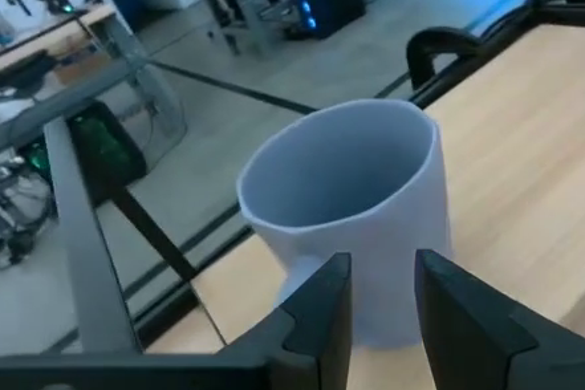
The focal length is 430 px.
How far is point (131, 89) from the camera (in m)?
3.044
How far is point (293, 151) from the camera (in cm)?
21.1
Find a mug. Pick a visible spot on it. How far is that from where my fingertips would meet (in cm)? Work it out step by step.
Where the fingertips would meet: at (381, 270), depth ~ 11.0 cm
Mug: at (341, 183), depth ~ 22.4 cm
Ahead = object depth - fingertip depth = 22.4 - 11.0 = 11.4 cm
Right of the fingertips ~ -1.0 cm
Down from the fingertips ~ -2.5 cm
Straight-line distance = sqrt(ahead**2 + right**2 + down**2) = sqrt(11.4**2 + (-1.0)**2 + (-2.5)**2) = 11.7 cm
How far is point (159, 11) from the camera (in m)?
5.096
